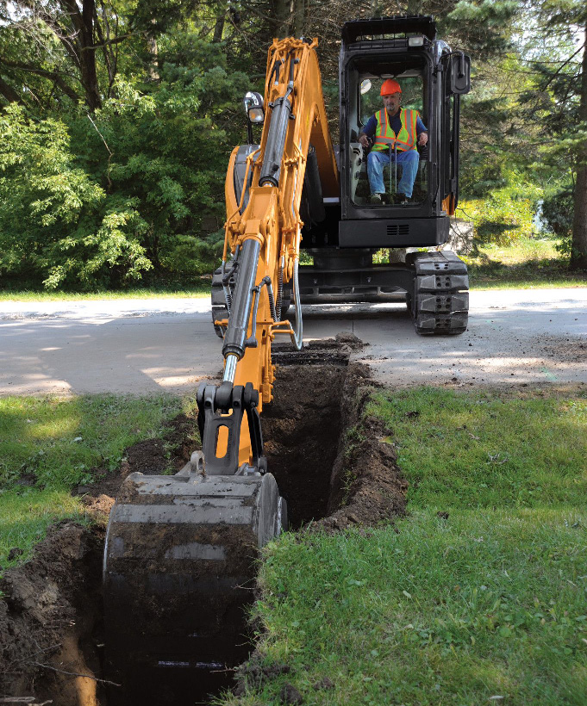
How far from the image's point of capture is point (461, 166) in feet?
60.3

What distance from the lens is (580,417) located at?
17.5 ft

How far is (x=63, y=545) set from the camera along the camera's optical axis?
3857mm

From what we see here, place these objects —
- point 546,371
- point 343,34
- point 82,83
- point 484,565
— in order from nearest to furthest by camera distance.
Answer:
point 484,565 → point 546,371 → point 343,34 → point 82,83

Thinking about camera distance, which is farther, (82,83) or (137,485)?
(82,83)

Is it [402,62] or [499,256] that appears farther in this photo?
[499,256]

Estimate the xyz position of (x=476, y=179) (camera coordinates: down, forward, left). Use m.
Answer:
(-4.75, 19.02, -5.00)

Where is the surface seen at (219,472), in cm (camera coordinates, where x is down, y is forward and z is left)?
(64, 373, 40)

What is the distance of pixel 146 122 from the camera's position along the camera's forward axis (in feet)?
62.6

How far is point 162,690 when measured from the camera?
354 centimetres

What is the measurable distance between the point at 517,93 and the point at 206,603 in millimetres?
19661

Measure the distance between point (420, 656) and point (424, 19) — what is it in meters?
7.86

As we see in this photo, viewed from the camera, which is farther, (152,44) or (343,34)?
(152,44)

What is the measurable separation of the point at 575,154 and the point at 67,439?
14.9 m

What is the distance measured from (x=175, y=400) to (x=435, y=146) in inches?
184

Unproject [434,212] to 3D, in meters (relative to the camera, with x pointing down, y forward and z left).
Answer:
(-1.79, 8.84, -1.80)

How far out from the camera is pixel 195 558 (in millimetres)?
3262

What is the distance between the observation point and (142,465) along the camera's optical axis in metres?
5.35

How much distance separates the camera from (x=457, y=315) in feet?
30.1

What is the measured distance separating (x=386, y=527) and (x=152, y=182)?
17.1m

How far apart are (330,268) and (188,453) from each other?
557 centimetres

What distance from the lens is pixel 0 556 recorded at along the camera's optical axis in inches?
143

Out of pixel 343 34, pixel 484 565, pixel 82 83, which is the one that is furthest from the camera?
pixel 82 83
